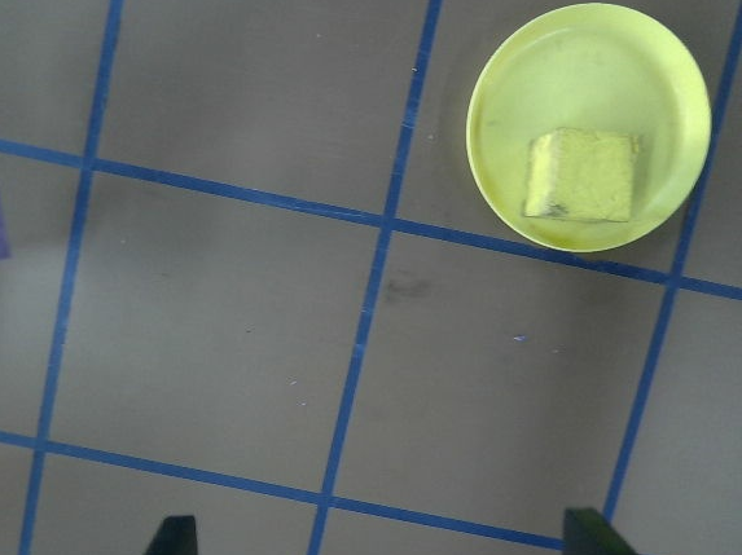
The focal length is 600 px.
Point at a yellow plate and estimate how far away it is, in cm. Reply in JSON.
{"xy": [591, 66], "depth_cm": 46.4}
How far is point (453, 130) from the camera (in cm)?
47.5
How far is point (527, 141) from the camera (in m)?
0.471
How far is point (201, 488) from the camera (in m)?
0.512
